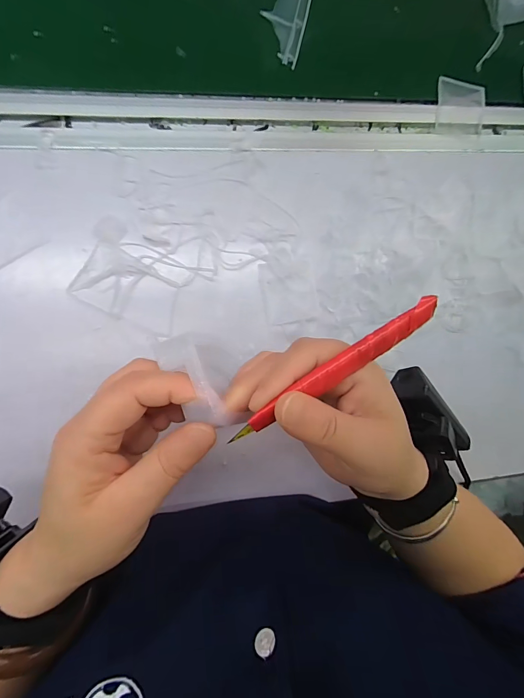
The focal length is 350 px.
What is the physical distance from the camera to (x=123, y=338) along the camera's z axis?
27.3cm

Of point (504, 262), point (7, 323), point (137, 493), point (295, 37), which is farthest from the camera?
point (504, 262)

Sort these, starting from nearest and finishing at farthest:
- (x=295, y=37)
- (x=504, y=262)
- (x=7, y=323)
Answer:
(x=7, y=323) → (x=295, y=37) → (x=504, y=262)

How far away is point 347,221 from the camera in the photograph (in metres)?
0.293

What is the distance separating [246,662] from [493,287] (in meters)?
0.335

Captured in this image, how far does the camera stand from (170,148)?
0.274 m

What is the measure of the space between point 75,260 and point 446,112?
0.339 m

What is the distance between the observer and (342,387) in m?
0.179

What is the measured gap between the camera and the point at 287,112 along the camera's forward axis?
0.295 metres

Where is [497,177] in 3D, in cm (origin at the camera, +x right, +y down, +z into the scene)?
(21.3, -15.5, 31.7)

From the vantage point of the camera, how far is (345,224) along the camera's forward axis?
0.958 ft

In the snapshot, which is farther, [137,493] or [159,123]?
[159,123]

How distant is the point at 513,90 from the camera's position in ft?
1.076

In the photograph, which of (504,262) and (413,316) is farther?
(504,262)

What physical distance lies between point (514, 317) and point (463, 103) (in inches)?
7.81

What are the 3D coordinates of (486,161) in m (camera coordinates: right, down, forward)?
(0.202, -0.169, 0.316)

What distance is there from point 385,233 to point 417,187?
50 millimetres

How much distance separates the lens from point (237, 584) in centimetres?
20.2

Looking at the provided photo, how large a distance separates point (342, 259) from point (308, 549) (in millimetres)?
226

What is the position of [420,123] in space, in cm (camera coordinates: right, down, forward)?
(14.1, -20.0, 31.0)

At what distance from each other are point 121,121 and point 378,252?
9.15 inches

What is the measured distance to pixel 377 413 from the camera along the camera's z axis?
0.575ft
